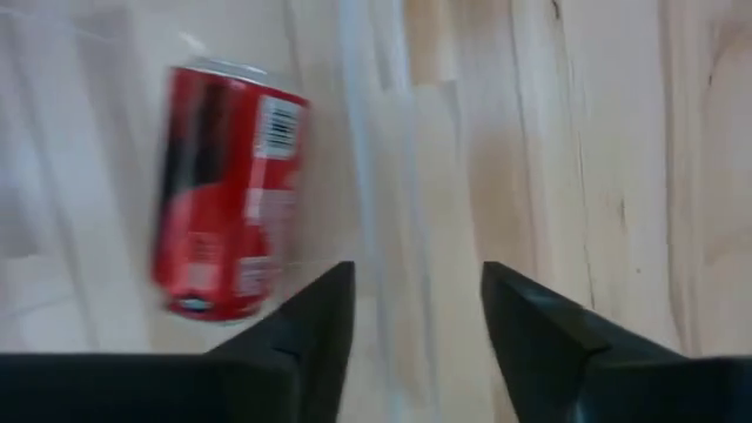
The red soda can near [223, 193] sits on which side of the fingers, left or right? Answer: left
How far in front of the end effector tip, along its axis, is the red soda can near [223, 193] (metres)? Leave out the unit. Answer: 0.056
